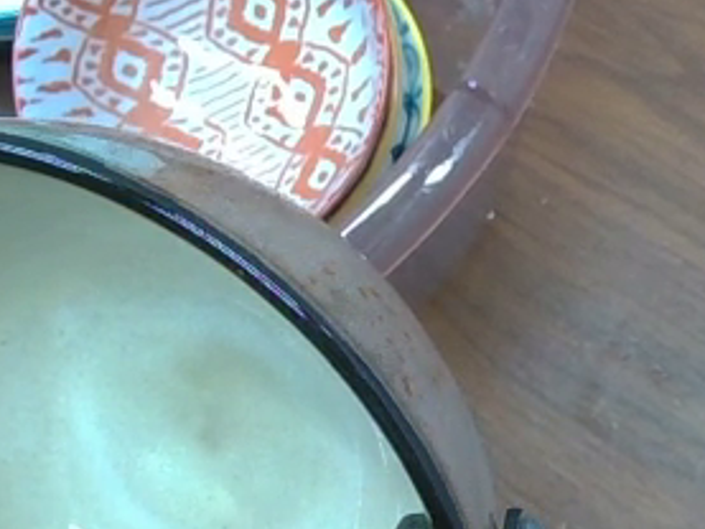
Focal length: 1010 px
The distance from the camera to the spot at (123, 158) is 123 mm.
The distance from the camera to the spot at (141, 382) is 173 mm.
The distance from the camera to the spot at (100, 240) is 158 mm.
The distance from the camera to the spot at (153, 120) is 359 mm.
